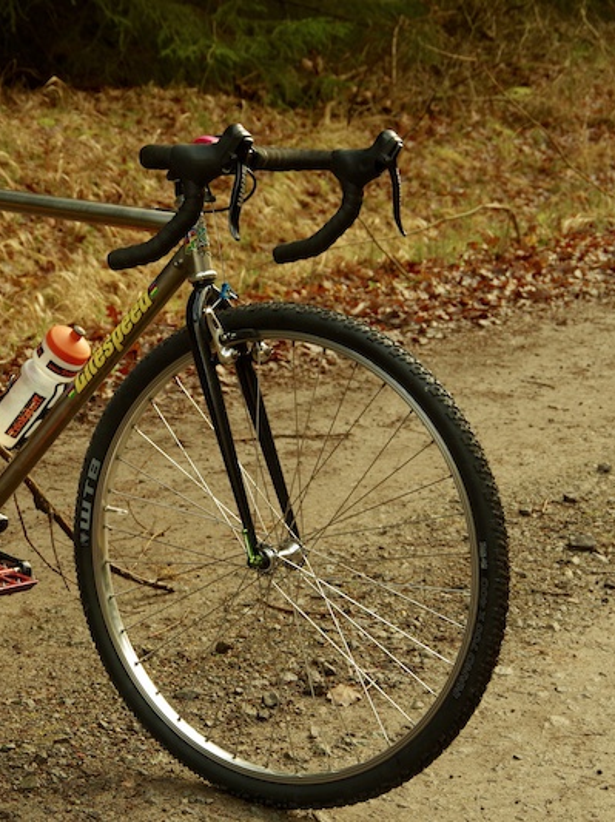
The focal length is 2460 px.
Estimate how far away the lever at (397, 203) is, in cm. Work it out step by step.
Endpoints: (393, 162), (400, 234)
Real size ≈ 10.4 cm
Size in the image = √((400 - 393)² + (234 - 162)²) = 72 px
Distance = focal length · real size / size in the image = 2460 · 10.4 / 72 = 355.3 cm
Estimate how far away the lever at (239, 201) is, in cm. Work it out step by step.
Endpoints: (241, 163), (232, 238)
Real size ≈ 9.7 cm
Size in the image = √((241 - 232)² + (238 - 163)²) = 76 px
Distance = focal length · real size / size in the image = 2460 · 9.7 / 76 = 314.0 cm
